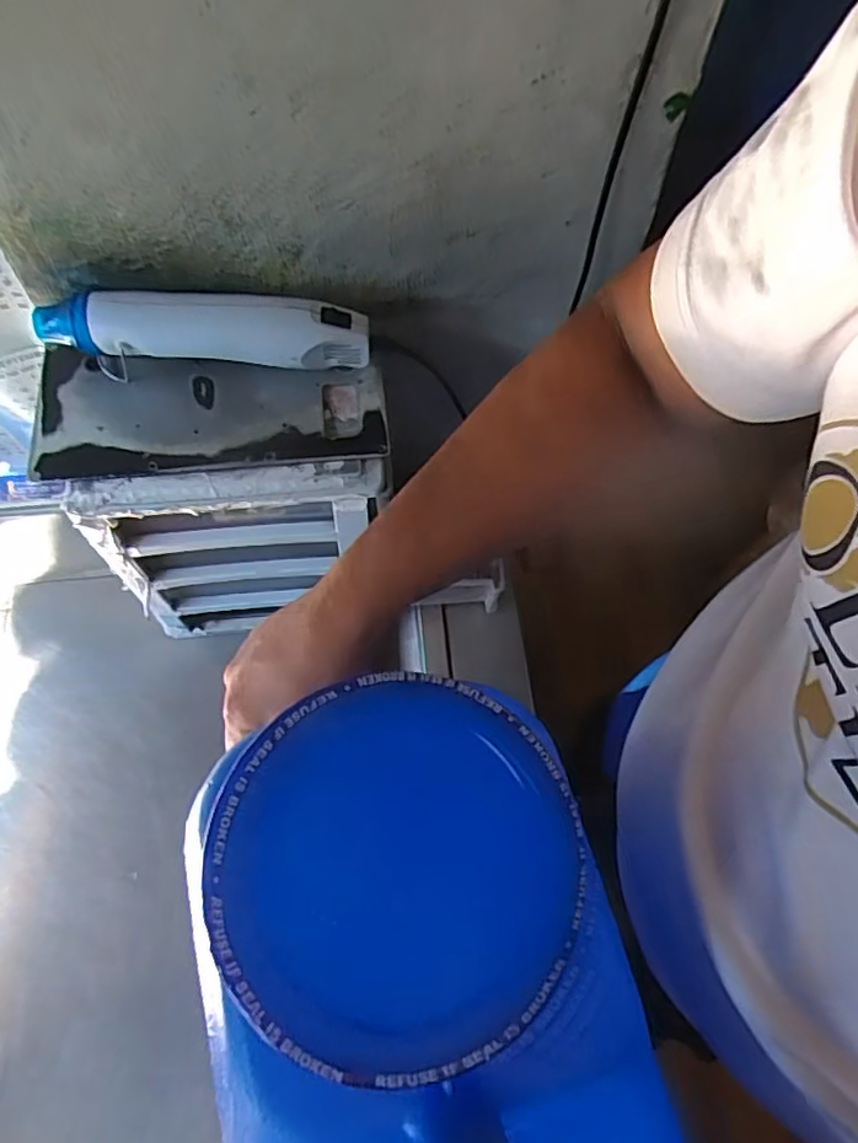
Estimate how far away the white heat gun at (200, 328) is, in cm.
49.6
